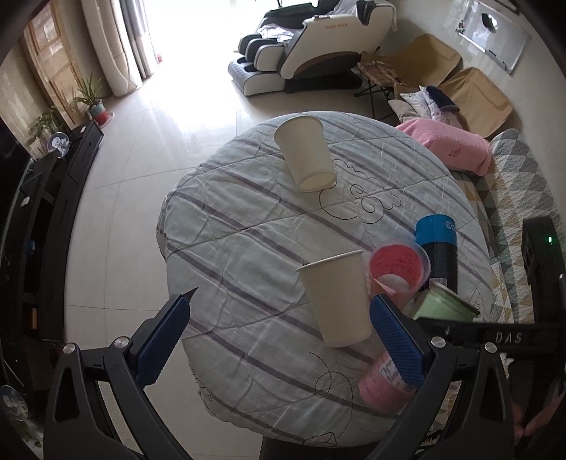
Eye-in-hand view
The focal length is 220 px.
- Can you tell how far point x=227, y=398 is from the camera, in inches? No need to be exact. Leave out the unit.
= 7
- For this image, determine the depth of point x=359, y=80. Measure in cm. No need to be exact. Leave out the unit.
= 158
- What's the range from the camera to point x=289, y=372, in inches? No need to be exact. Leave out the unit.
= 8
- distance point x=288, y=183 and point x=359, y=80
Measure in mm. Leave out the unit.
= 2022
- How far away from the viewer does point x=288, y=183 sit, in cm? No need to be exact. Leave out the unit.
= 29
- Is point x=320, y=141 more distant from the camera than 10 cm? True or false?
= true
